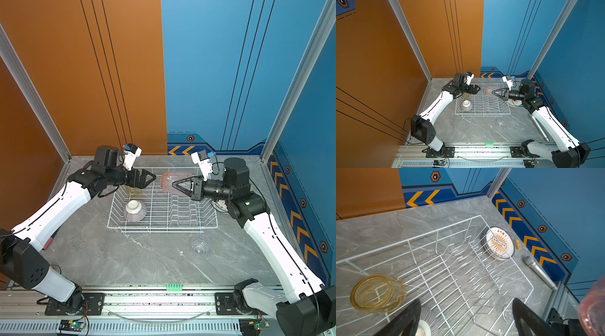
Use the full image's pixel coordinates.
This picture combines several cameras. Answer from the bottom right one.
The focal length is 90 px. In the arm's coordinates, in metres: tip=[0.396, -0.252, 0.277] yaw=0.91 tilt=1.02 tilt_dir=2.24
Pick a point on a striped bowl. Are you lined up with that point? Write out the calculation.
Striped bowl: pixel (427, 321)
Spot straight below the gripper: (437, 306)
Gap right in the picture ≈ -0.025 m
Gap up in the picture ≈ -0.031 m
Picture right, in the arm's axes = (cos(yaw), sin(yaw)) = (cos(0.91), sin(0.91)) = (0.614, 0.790)
Picture up, in the arm's axes = (-sin(yaw), cos(yaw)) = (-0.790, 0.614)
Move = gap right × picture right + gap up × picture up = -0.025 × (0.614, 0.790) + (-0.031) × (-0.790, 0.614) = (0.009, -0.039) m
Goal = tip + move = (0.396, -0.252) + (0.009, -0.039) = (0.405, -0.291) m
Length of the move = √(0.009² + (-0.039)²) = 0.040 m
Lined up (within 0.02 m)? 0.040 ≥ 0.02, so no
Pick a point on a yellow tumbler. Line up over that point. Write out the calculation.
Yellow tumbler: pixel (373, 292)
Spot straight below the gripper: (437, 306)
Gap right in the picture ≈ -0.134 m
Gap up in the picture ≈ 0.021 m
Picture right, in the arm's axes = (cos(yaw), sin(yaw)) = (cos(0.91), sin(0.91)) = (0.614, 0.790)
Picture up, in the arm's axes = (-sin(yaw), cos(yaw)) = (-0.790, 0.614)
Move = gap right × picture right + gap up × picture up = -0.134 × (0.614, 0.790) + 0.021 × (-0.790, 0.614) = (-0.099, -0.093) m
Goal = tip + move = (0.396, -0.252) + (-0.099, -0.093) = (0.297, -0.345) m
Length of the move = √((-0.099)² + (-0.093)²) = 0.136 m
Lined up before moving (within 0.02 m)? 0.136 ≥ 0.02, so no
